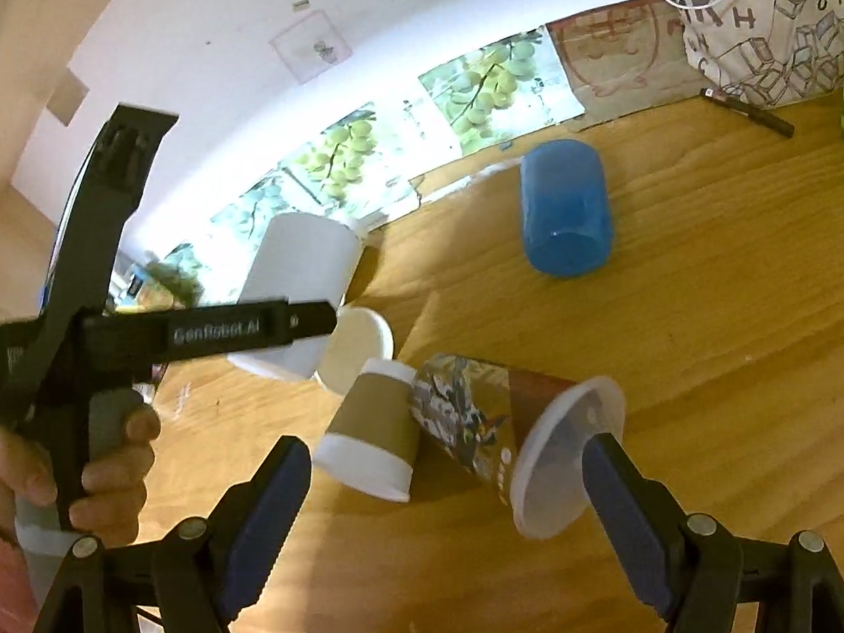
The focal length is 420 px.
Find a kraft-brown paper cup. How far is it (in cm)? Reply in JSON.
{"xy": [368, 450], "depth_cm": 23.9}
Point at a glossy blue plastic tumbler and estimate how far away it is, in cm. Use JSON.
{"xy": [568, 229], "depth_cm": 26.6}
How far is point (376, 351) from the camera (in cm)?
33.5
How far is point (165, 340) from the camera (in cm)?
11.1
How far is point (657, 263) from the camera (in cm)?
27.5
